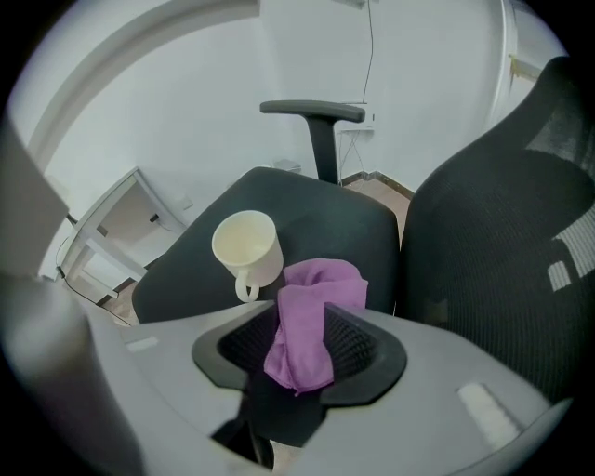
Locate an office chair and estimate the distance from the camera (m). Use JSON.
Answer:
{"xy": [317, 209], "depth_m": 0.288}

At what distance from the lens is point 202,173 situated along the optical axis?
2.382ft

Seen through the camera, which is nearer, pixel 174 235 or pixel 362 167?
pixel 174 235

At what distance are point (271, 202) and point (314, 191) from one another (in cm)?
10.2

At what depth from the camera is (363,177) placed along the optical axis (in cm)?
117.7

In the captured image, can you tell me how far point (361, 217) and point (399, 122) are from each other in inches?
38.57

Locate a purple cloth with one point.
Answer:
(310, 315)

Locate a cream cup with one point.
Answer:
(246, 246)

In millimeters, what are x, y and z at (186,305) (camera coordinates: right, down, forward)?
(-192, 119, 182)

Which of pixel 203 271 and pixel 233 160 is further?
pixel 233 160

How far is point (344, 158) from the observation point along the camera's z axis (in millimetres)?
971

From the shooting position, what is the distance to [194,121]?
1.695ft

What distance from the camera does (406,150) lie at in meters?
0.764

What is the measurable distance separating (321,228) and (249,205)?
0.576 ft

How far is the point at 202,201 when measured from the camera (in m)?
0.838

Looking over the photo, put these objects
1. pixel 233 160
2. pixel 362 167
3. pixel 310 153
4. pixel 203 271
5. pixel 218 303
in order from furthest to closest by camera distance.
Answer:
pixel 362 167 → pixel 310 153 → pixel 233 160 → pixel 203 271 → pixel 218 303

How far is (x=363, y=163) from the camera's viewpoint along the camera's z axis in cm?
105.2

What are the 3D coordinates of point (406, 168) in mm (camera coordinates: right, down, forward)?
(804, -497, 853)

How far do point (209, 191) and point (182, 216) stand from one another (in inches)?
11.19

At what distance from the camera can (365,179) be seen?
1.173 meters
